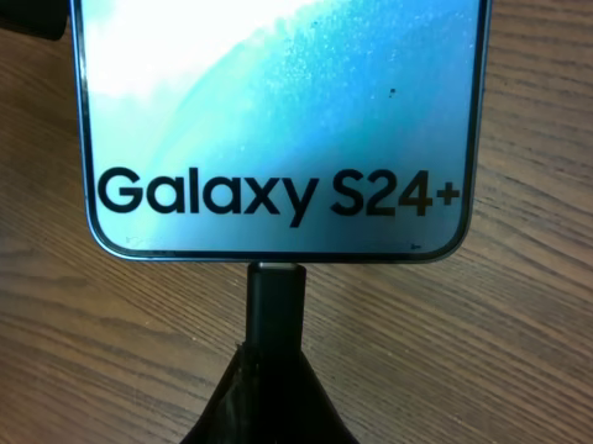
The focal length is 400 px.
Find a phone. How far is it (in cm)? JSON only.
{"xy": [279, 115], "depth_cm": 7.3}
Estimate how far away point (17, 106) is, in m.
0.282
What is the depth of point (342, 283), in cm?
21.7
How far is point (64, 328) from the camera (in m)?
0.260
